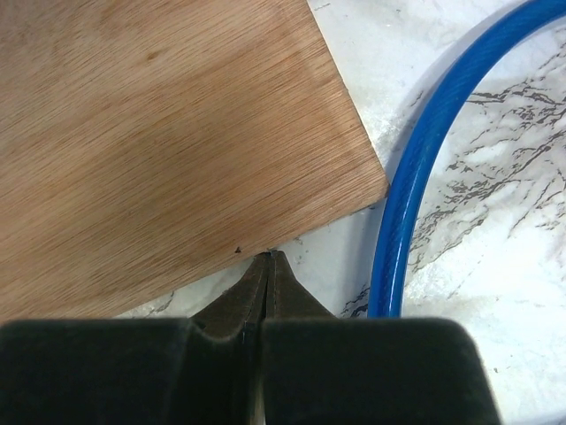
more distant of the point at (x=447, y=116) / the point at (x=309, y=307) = the point at (x=447, y=116)
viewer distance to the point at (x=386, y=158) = 15.0 cm
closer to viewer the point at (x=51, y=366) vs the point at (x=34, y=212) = the point at (x=51, y=366)
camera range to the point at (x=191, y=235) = 14.2 cm
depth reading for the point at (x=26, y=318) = 14.7 cm
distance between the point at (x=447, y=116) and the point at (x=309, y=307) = 9.3 cm
